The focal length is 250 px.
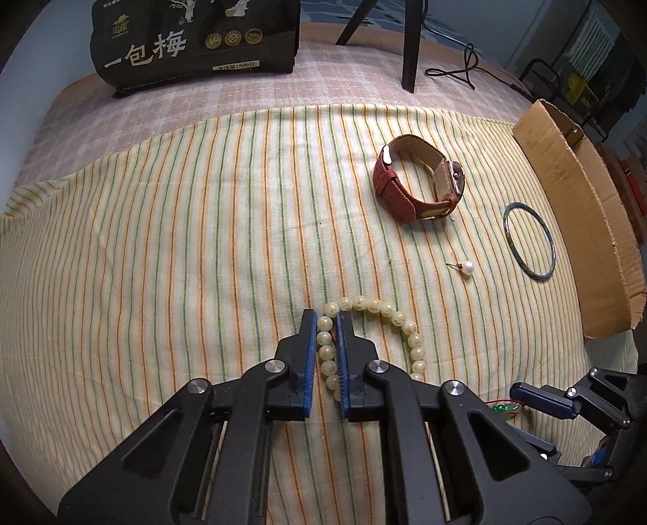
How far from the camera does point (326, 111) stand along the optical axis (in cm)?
17.3

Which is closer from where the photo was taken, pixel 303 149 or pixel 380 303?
pixel 380 303

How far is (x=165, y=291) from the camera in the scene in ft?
0.374

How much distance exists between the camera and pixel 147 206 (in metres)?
0.129

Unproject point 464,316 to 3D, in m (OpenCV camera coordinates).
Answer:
(0.084, 0.037, 0.128)

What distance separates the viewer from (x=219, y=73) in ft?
0.608

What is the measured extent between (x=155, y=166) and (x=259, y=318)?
0.131m

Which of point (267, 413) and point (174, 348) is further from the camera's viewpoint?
point (174, 348)

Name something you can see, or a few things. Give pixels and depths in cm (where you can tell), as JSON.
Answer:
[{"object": "brown-strapped watch", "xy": [420, 181], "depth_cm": 16.0}, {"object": "dark bag", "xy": [194, 36]}, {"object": "thin bangle", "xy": [528, 240]}, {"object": "cream bead bracelet", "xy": [381, 309]}]

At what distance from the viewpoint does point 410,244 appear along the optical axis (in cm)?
14.1

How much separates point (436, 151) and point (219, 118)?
163 millimetres

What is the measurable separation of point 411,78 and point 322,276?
0.242 meters

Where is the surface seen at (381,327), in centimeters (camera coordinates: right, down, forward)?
(2.9, 3.7, 12.2)

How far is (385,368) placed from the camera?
0.079 metres

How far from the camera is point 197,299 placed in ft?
0.381

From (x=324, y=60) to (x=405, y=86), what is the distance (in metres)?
0.095

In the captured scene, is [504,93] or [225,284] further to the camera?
[504,93]

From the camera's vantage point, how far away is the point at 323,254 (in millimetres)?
133
